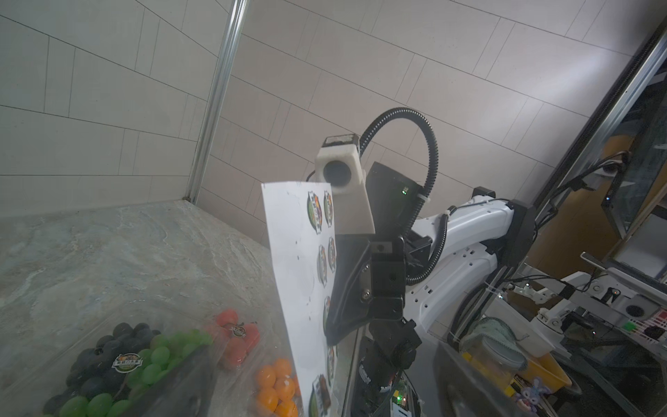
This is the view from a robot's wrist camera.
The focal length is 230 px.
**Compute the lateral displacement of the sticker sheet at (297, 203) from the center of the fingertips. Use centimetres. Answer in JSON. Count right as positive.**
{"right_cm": -1.2}

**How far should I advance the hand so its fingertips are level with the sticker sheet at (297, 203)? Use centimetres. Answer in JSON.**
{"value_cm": 3.1}

